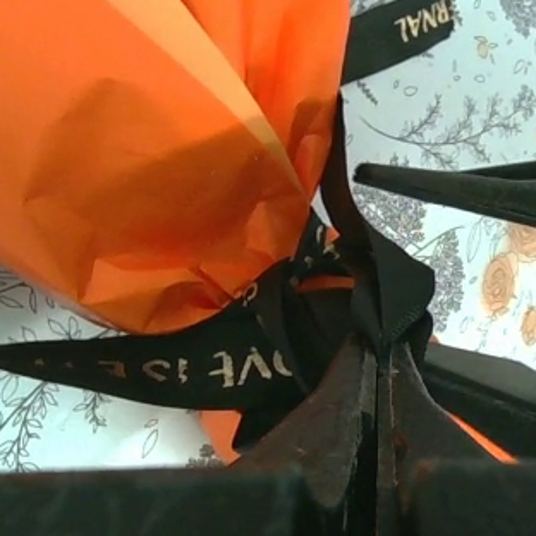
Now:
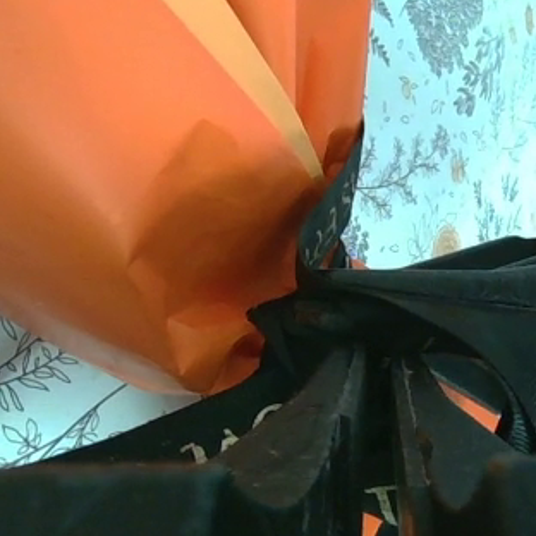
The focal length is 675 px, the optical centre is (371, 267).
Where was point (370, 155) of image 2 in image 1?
[434, 112]
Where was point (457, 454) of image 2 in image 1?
on the gripper
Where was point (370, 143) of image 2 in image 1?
[435, 100]
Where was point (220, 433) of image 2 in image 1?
moved
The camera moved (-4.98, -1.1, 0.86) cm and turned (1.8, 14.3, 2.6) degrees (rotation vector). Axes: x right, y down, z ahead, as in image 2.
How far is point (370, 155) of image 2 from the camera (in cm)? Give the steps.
Match in image 1: (434, 112)
Lens distortion: small
With the camera's turn undone = (434, 112) rotated by (-1.8, -14.3, -2.6) degrees = (258, 134)
Disparity in x = 258 − 370 = -112 px
Pixels from centre = 258 − 371 = -113 px
Depth = (focal length × move right − pixels from centre × move ahead) ÷ disparity = (675 × (-4.98) − (-113) × 0.86) ÷ (-112) = (-3361.5 − (-97.18)) ÷ (-112) = -3264.32 ÷ (-112) = 29.1 cm
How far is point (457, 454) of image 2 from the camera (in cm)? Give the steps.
Match in image 1: it moves with the camera, so can't triangulate
Depth by eye ≈ 8.2 cm
